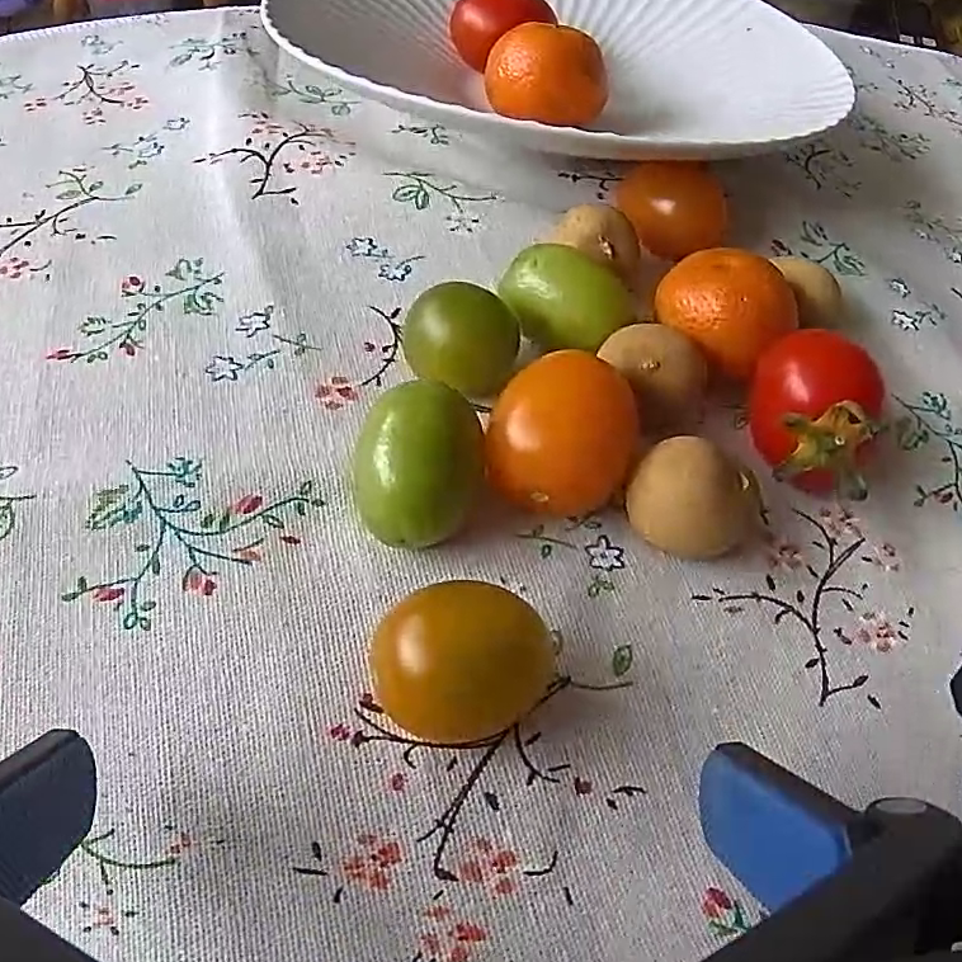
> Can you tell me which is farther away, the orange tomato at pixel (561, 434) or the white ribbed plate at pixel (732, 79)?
white ribbed plate
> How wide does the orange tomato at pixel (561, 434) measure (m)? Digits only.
0.031
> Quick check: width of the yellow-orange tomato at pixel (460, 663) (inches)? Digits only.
1.2
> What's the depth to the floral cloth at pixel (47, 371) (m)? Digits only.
0.216
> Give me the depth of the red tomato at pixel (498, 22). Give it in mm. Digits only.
291
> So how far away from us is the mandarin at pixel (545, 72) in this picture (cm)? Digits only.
26.0
